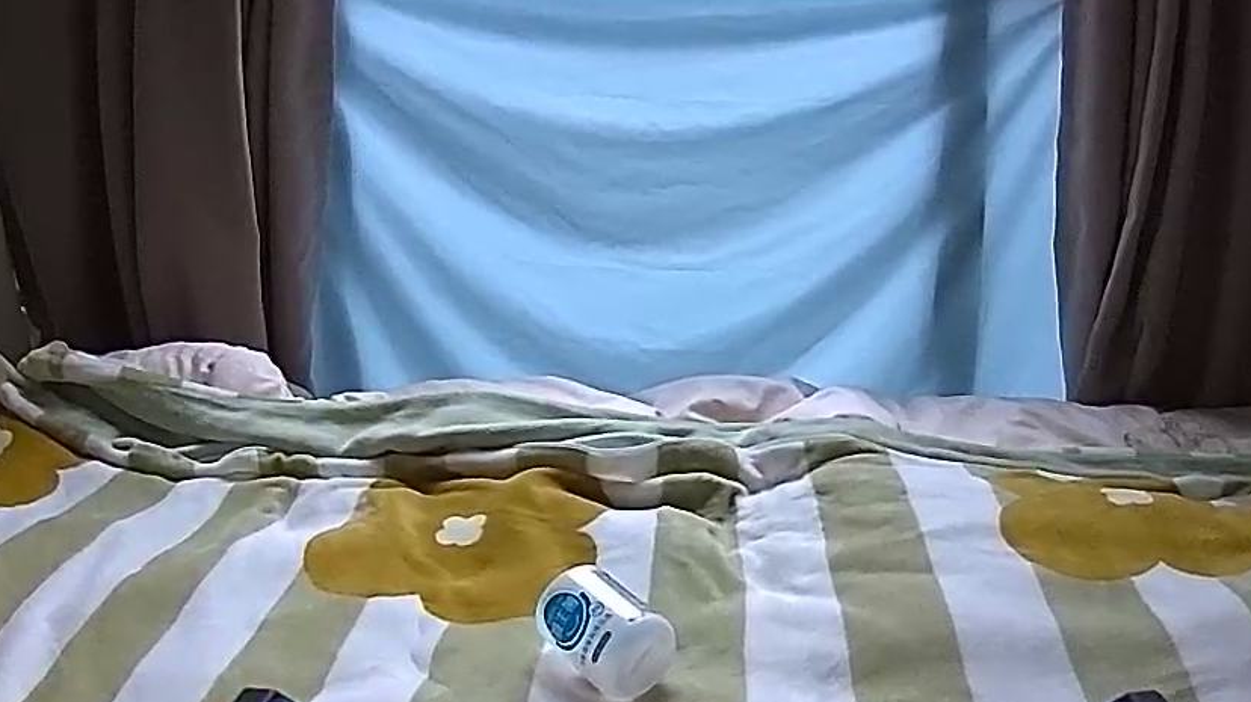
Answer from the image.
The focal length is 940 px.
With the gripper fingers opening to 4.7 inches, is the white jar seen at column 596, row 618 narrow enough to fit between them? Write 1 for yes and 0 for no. 1
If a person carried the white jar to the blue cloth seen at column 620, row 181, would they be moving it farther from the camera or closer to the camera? farther
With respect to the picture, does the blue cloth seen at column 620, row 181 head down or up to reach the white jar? down
